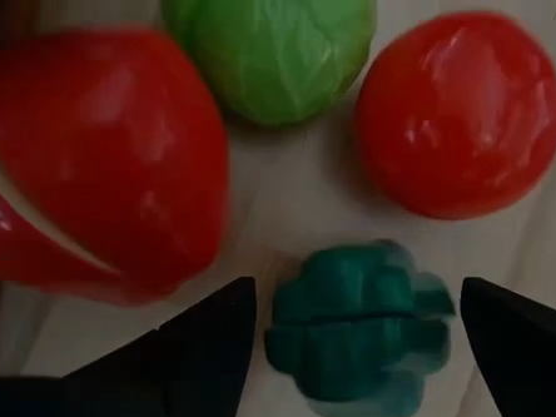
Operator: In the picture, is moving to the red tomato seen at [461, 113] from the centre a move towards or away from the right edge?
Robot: towards
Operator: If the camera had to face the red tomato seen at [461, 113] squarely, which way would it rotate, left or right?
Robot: right
